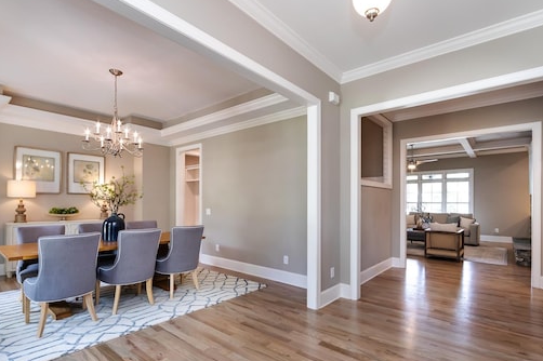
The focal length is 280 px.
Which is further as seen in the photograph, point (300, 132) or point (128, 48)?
point (300, 132)

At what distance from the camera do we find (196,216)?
715cm

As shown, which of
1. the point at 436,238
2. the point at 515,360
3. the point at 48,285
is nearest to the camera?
the point at 515,360

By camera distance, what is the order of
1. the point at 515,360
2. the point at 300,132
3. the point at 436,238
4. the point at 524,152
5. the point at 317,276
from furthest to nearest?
1. the point at 524,152
2. the point at 436,238
3. the point at 300,132
4. the point at 317,276
5. the point at 515,360

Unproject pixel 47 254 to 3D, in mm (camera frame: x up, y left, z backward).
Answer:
(-652, 1949, -2402)

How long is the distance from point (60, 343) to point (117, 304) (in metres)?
0.65

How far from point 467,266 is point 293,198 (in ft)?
12.7

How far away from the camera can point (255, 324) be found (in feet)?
8.91

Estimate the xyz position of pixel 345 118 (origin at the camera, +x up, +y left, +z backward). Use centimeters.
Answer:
(79, -96, -364)

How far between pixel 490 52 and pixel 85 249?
426 cm

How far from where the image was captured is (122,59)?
11.2ft

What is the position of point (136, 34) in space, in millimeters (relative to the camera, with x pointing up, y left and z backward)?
(1446, 1337, -2895)

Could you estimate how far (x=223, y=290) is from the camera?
378 cm

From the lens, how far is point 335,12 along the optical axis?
2552 mm

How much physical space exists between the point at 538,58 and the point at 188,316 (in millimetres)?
4128

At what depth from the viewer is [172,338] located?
7.95 ft

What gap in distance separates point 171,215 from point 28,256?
3.75 metres

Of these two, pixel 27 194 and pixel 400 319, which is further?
pixel 27 194

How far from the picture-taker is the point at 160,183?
6.22 m

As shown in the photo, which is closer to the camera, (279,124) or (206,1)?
(206,1)

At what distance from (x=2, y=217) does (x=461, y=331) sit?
6527mm

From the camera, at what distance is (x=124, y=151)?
19.4ft

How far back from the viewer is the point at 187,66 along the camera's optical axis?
11.8 feet
